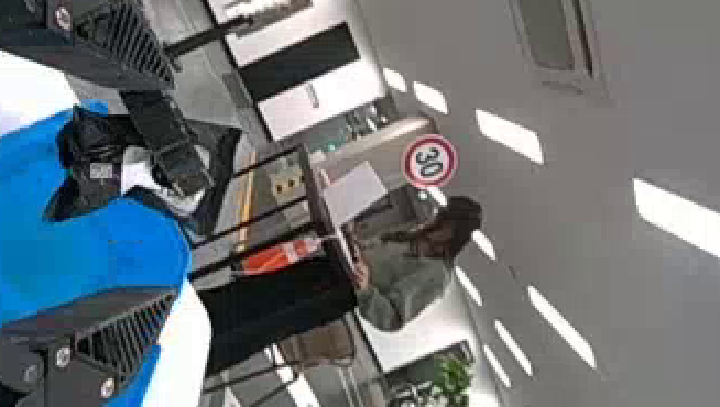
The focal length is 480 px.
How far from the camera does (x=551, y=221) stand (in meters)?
4.290

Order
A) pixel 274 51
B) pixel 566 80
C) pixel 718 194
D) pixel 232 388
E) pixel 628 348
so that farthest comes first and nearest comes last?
pixel 274 51 → pixel 628 348 → pixel 566 80 → pixel 232 388 → pixel 718 194

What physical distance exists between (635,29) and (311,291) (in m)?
2.103

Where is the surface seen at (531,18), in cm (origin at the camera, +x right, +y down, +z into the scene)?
(115.0, -124.8, 322.2)

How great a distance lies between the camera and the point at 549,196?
4155mm

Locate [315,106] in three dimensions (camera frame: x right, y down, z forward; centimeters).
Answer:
(-67.7, -146.9, 716.7)

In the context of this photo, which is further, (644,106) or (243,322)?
(644,106)

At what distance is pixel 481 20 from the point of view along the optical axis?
3.933 meters

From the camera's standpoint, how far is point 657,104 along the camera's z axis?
2.561 meters

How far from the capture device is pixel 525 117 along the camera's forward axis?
3.968 m

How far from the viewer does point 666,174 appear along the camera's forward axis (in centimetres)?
271.8

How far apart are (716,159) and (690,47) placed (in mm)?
558

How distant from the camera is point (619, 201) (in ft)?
10.606

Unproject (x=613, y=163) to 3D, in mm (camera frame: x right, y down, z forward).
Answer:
(1616, -257, 3130)

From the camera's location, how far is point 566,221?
403.5cm

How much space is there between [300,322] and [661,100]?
2.145 m

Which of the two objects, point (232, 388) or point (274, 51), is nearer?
point (232, 388)

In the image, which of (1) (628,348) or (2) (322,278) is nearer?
(2) (322,278)

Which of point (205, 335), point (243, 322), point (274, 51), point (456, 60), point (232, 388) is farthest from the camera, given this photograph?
point (274, 51)

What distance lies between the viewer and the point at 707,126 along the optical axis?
7.603ft

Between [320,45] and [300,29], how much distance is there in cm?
36.1

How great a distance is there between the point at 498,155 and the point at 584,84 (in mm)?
1808

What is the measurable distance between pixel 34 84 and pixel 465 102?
15.524ft
